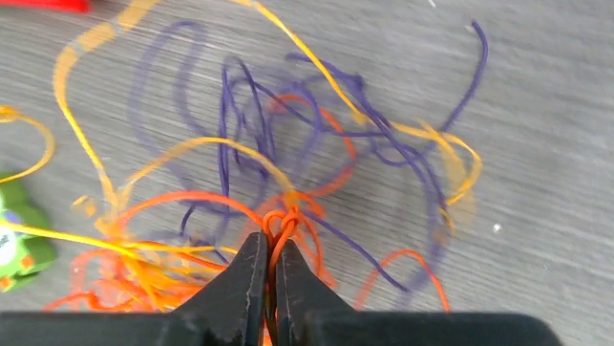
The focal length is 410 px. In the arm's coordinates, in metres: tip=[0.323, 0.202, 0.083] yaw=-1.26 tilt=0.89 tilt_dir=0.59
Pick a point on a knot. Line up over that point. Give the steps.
Knot: at (5, 114)
Spot straight below the gripper: (316, 226)
Gap right in the picture: about -0.216 m
Gap up in the picture: about 0.069 m
Picture right, in the arm's axes = (cos(yaw), sin(yaw)) = (cos(-1.26), sin(-1.26)) = (0.306, -0.952)
Picture up, in the arm's axes = (-sin(yaw), cos(yaw)) = (0.952, 0.306)
Move = gap right * picture right + gap up * picture up = -0.216 * (0.306, -0.952) + 0.069 * (0.952, 0.306) = (0.000, 0.227) m
New position = tip + move = (0.323, 0.202) + (0.000, 0.227) = (0.323, 0.429) m
Length of the move = sqrt(0.000^2 + 0.227^2) = 0.227 m
Lined up already (within 0.02 m)? 0.227 >= 0.02, so no
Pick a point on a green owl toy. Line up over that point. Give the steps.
Green owl toy: at (19, 254)
Spot straight below the gripper: (316, 226)
Gap right in the picture: about -0.188 m
Gap up in the picture: about -0.023 m
Picture right, in the arm's axes = (cos(yaw), sin(yaw)) = (cos(-1.26), sin(-1.26)) = (0.306, -0.952)
Picture up, in the arm's axes = (-sin(yaw), cos(yaw)) = (0.952, 0.306)
Move = gap right * picture right + gap up * picture up = -0.188 * (0.306, -0.952) + (-0.023) * (0.952, 0.306) = (-0.079, 0.172) m
New position = tip + move = (0.323, 0.202) + (-0.079, 0.172) = (0.244, 0.374) m
Length of the move = sqrt((-0.079)^2 + 0.172^2) = 0.189 m
Lined up already (within 0.02 m)? 0.189 >= 0.02, so no
